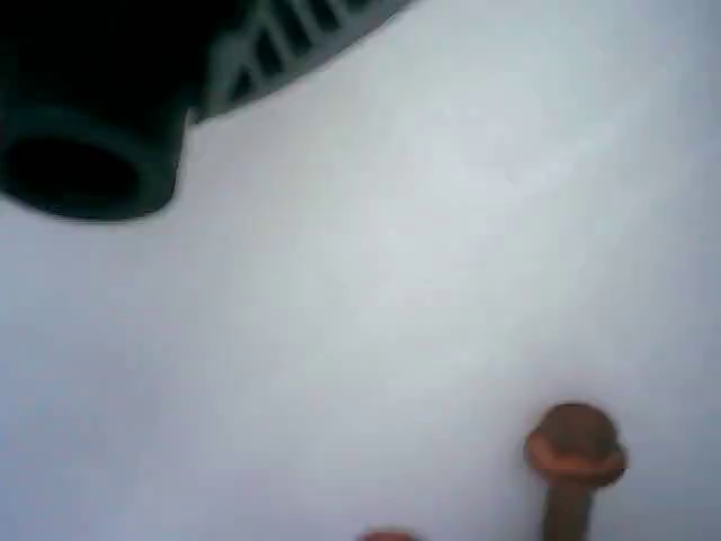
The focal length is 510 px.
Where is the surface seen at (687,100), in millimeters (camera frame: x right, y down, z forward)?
(73, -35, 112)

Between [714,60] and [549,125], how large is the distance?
0.04 metres

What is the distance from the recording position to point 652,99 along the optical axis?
0.365 feet

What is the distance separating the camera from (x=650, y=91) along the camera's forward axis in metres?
0.11

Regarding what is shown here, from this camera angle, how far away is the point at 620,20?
0.337 feet

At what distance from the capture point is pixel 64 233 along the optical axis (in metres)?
0.12

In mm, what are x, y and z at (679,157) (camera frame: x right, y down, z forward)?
(75, -24, 119)

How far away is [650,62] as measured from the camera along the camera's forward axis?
10.7 cm

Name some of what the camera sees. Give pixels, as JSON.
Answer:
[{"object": "sleeve", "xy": [91, 158]}]

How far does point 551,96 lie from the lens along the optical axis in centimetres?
11.1

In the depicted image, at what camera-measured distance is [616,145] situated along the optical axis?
117mm

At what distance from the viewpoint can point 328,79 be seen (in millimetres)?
107
